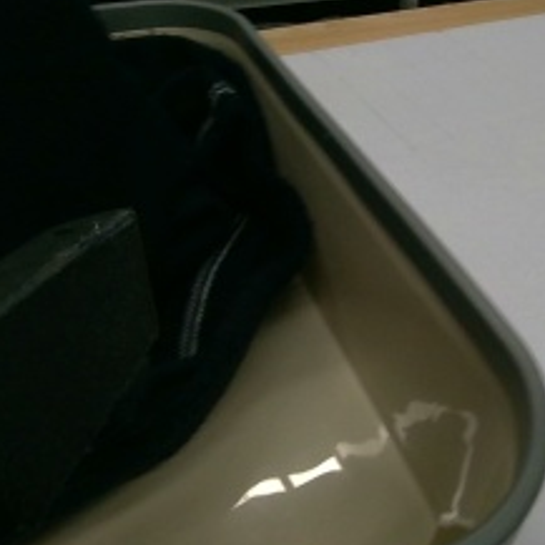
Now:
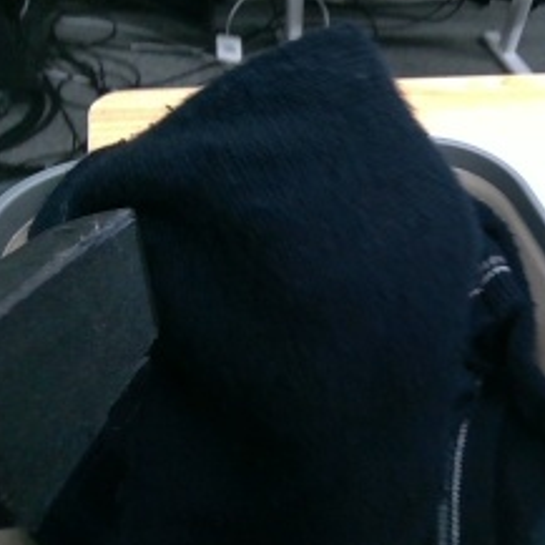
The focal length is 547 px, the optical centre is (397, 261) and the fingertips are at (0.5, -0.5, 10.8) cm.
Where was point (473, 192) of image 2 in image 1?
[211, 47]
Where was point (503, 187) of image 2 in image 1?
[233, 34]
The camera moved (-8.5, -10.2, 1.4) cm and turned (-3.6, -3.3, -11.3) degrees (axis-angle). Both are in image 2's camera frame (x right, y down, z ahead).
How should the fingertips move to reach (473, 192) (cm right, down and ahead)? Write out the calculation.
Match in image 1: (211, 47)
Lens distortion: small
With the camera's turn undone = (211, 47) rotated by (3.6, 3.3, 11.3) degrees = (290, -20)
Disparity in y = -20 - 192 = -212 px
Pixels from centre = -20 - 261 = -281 px
Depth = (focal length * move down - pixels from centre * move ahead) / disparity = (547 * (-10.2) - (-281) * 1.4) / (-212) = (-5579.4 - (-393.4)) / (-212) = -5186 / (-212) = 24.5 cm
Right of the camera = (x - centre x) * depth / focal length = (473 - 397) * 24.5 / 547 = 3.4 cm
Down from the camera = (y - centre y) * depth / focal length = (192 - 261) * 24.5 / 547 = -3.1 cm
Offset = (right, down, depth) - fingertips = (3.4, -3.1, 24.5) - (0.5, -0.5, 10.8) = (2.9, -2.6, 13.7) cm
If I closed now, would that point be between the fingertips? no
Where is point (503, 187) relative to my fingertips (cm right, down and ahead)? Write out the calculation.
Match in image 1: (233, 34)
Lens distortion: small
With the camera's turn undone = (233, 34) rotated by (3.6, 3.3, 11.3) degrees = (314, -29)
Disparity in y = -29 - 187 = -216 px
Pixels from centre = -29 - 261 = -290 px
Depth = (focal length * move down - pixels from centre * move ahead) / disparity = (547 * (-10.2) - (-290) * 1.4) / (-216) = (-5579.4 - (-406)) / (-216) = -5173.4 / (-216) = 24.0 cm
Right of the camera = (x - centre x) * depth / focal length = (503 - 397) * 24.0 / 547 = 4.7 cm
Down from the camera = (y - centre y) * depth / focal length = (187 - 261) * 24.0 / 547 = -3.2 cm
Offset = (right, down, depth) - fingertips = (4.7, -3.2, 24.0) - (0.5, -0.5, 10.8) = (4.2, -2.7, 13.2) cm
If I closed now, would that point be between the fingertips? no
